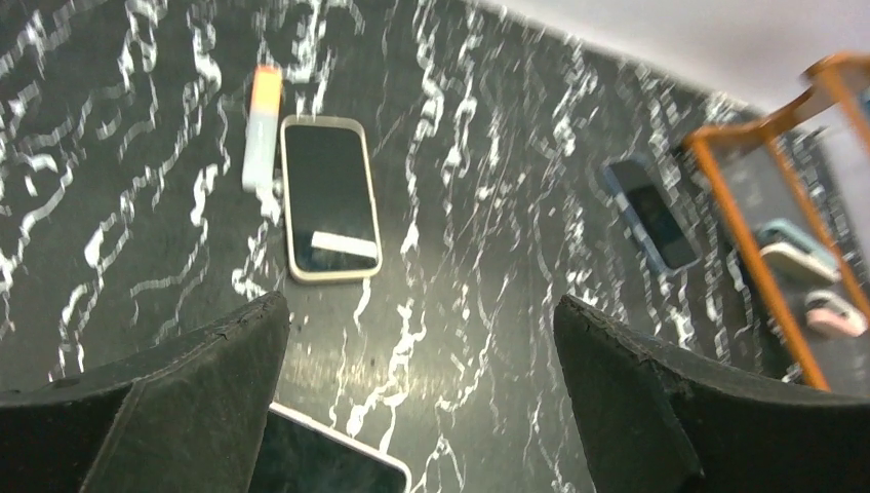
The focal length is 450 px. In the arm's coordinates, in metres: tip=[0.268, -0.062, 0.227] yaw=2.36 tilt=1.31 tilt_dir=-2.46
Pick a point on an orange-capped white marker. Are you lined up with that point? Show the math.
Orange-capped white marker: at (262, 125)
Spot straight below the gripper: (320, 381)
Offset right in the picture ~ -0.071 m
Offset up in the picture ~ 0.205 m
Picture right, in the arm's axes = (cos(yaw), sin(yaw)) = (cos(2.36), sin(2.36)) = (-0.710, 0.704)
Picture up, in the arm's axes = (-sin(yaw), cos(yaw)) = (-0.704, -0.710)
Move = offset right * picture right + offset up * picture up = -0.071 * (-0.710, 0.704) + 0.205 * (-0.704, -0.710) = (-0.094, -0.196) m
New position = tip + move = (0.268, -0.062) + (-0.094, -0.196) = (0.174, -0.258) m
Distance to move = sqrt((-0.094)**2 + (-0.196)**2) = 0.217 m
Lined up (within 0.02 m)? 0.217 >= 0.02, so no
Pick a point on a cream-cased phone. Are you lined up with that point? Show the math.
Cream-cased phone: at (329, 198)
Spot straight below the gripper: (320, 381)
Offset right in the picture ~ -0.008 m, after correcting for the viewing angle (in raw pixels, the point is right of the landing spot)
Offset up in the picture ~ 0.149 m
Picture right, in the arm's axes = (cos(yaw), sin(yaw)) = (cos(2.36), sin(2.36)) = (-0.710, 0.704)
Picture up, in the arm's axes = (-sin(yaw), cos(yaw)) = (-0.704, -0.710)
Move = offset right * picture right + offset up * picture up = -0.008 * (-0.710, 0.704) + 0.149 * (-0.704, -0.710) = (-0.099, -0.111) m
New position = tip + move = (0.268, -0.062) + (-0.099, -0.111) = (0.169, -0.173) m
Distance to move = sqrt((-0.099)**2 + (-0.111)**2) = 0.149 m
Lined up (within 0.02 m)? 0.149 >= 0.02, so no
